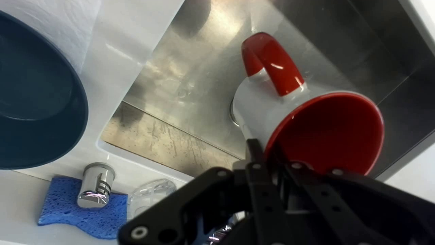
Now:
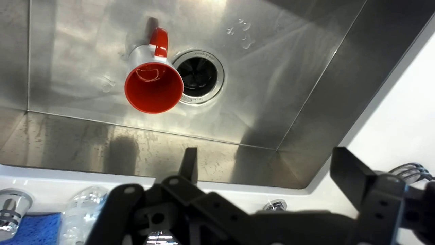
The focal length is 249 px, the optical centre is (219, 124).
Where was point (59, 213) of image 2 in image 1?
[126, 195]
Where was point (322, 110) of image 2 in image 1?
hidden
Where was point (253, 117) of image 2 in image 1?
hidden
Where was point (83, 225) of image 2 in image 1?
hidden
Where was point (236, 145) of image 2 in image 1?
hidden
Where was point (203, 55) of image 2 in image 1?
hidden
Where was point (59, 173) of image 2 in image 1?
[142, 160]
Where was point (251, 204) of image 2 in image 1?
hidden
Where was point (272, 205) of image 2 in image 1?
hidden
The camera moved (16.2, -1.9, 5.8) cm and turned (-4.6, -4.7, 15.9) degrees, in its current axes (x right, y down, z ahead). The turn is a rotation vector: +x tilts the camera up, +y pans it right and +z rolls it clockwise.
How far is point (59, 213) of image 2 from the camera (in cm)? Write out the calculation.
In image 1: (126, 195)
Lens distortion: small
Corrected for the turn = (126, 195) rotated by (4.6, 4.7, -15.9) degrees = (169, 191)
Disparity in x = 169 - 59 = 110 px
Pixels from centre = 169 - 219 = -50 px
Depth = (focal length * move right - pixels from centre * move ahead) / disparity = (249 * 16.2 - (-50) * 5.8) / 110 = (4033.8 - (-290)) / 110 = 4323.8 / 110 = 39.3 cm
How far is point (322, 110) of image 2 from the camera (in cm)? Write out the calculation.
In image 1: hidden, so can't triangulate
Estimated depth ≈ 58.1 cm
